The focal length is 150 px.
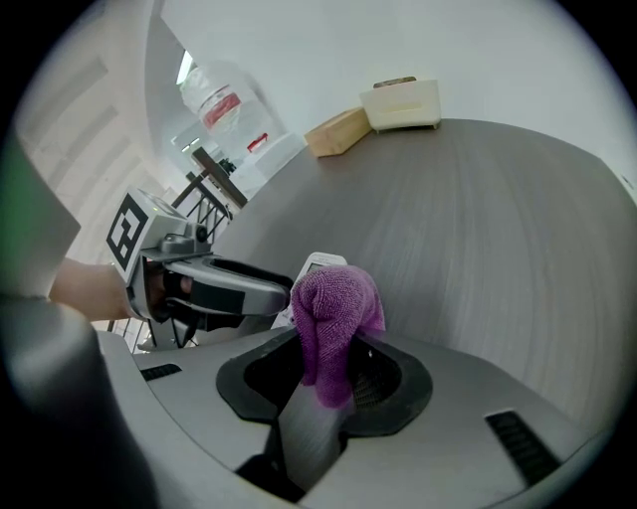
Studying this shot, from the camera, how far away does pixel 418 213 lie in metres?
0.17

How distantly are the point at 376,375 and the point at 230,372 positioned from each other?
7.1cm

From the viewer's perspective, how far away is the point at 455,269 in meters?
0.12

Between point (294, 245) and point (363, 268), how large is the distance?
0.400 ft

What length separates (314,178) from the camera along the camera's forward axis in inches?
13.99

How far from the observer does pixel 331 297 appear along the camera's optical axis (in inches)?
3.38

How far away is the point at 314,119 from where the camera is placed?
51.4 cm

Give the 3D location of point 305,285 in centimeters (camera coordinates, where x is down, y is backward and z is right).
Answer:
(2.1, -9.1, -1.2)

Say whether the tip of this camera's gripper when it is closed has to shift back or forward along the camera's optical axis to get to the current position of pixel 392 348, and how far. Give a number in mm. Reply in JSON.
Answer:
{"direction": "back", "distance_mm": 42}

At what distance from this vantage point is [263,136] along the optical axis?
1.740ft

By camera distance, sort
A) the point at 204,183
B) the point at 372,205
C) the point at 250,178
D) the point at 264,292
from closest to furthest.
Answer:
the point at 264,292 → the point at 372,205 → the point at 250,178 → the point at 204,183

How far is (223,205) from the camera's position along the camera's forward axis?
2.25 m

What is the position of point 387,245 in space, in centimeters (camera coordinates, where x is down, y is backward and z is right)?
(-0.8, -16.3, 7.3)

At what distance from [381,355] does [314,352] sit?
0.04m

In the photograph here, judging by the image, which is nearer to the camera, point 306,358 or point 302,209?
point 306,358

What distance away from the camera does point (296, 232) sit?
0.25m

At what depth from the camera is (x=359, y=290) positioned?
0.308 ft

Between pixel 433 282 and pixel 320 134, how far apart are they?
1.434 ft

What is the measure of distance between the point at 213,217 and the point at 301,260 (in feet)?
10.34

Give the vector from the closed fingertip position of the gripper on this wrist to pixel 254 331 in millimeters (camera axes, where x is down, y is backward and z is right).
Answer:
(52, -67, -84)

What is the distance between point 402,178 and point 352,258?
0.546ft

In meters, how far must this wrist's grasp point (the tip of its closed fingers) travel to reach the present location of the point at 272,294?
0.04

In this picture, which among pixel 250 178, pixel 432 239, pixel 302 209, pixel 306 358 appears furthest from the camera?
pixel 250 178

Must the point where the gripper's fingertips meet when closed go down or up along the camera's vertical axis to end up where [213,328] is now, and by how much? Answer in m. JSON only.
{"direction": "down", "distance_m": 0.042}

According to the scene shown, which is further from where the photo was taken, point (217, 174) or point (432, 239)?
point (217, 174)

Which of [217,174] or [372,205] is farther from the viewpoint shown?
[217,174]

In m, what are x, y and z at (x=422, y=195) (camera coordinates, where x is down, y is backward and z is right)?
(-0.079, -0.180, 0.137)
